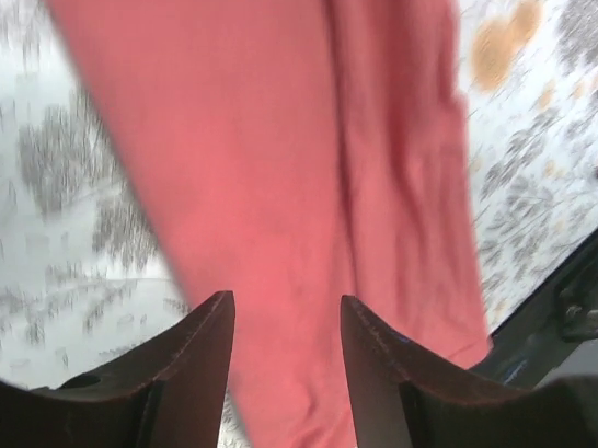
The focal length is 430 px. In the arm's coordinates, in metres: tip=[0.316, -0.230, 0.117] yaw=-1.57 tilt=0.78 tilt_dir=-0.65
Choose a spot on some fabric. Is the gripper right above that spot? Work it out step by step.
Fabric: pixel (284, 122)
Spot straight below the gripper: (197, 244)
Offset right in the image ≈ 0.052 m
Offset up in the image ≈ 0.062 m
Image right, in the arm's axes = (cos(yaw), sin(yaw)) = (cos(-1.57), sin(-1.57)) = (0.001, -1.000)
Image up, in the arm's axes = (-sin(yaw), cos(yaw)) = (1.000, 0.001)
Move = offset right × image right + offset up × image up = 0.052 × (0.001, -1.000) + 0.062 × (1.000, 0.001) = (0.062, -0.052) m
Goal = tip + move = (0.316, -0.230) + (0.062, -0.052) = (0.378, -0.282) m
Length of the move = √(0.062² + (-0.052)²) = 0.081 m
Lined up (within 0.02 m)? 0.081 ≥ 0.02, so no
